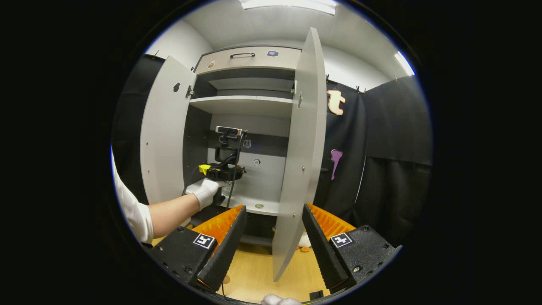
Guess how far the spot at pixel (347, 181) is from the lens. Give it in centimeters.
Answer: Looks like 97.2 cm.
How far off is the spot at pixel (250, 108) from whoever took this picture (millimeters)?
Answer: Close to 481 mm.
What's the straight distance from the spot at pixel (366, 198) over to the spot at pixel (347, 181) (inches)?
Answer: It comes to 10.8 in.
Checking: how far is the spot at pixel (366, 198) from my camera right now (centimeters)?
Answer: Around 82.7 cm.
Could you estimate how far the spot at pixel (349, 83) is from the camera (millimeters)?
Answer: Looks like 808 mm.
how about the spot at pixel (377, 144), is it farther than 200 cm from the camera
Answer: nope
